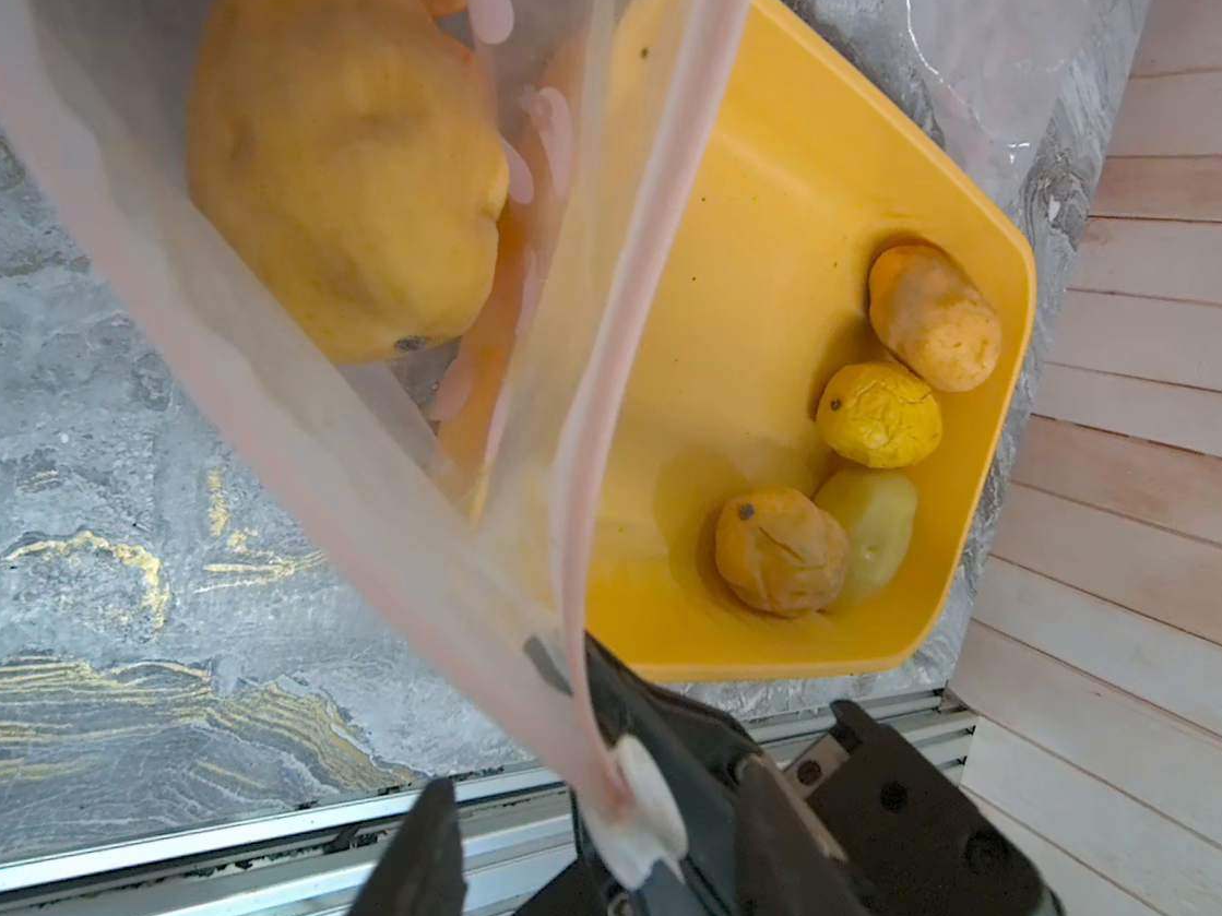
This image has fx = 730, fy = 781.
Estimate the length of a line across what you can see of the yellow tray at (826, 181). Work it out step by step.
Physical size ≈ 25.0 cm
Opposite edges: (725, 679), (908, 119)
Apparent size = sqrt((908 - 725)^2 + (679 - 119)^2) = 589 px
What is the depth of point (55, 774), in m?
0.241
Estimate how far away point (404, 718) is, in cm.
31.7
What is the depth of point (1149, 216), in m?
0.651
